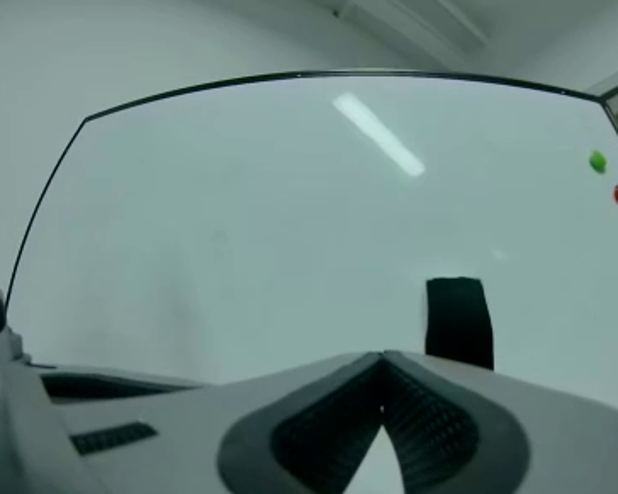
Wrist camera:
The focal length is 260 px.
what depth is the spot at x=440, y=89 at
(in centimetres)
Somewhere near 30.2cm.

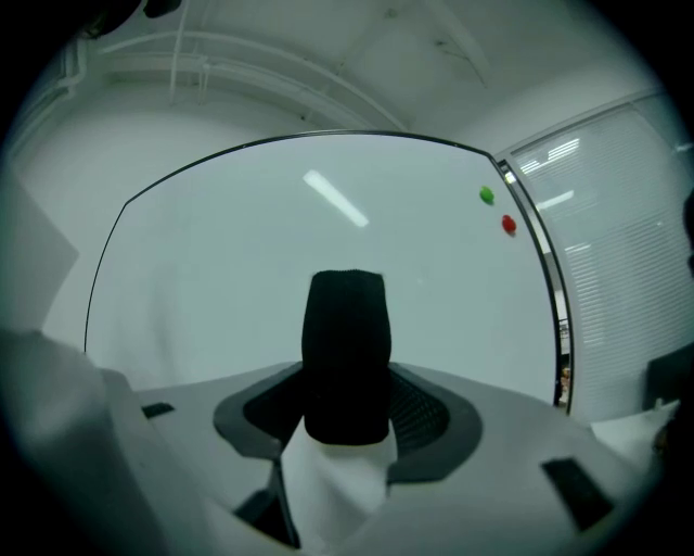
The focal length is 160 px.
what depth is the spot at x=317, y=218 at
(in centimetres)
Somewhere near 19.2cm.

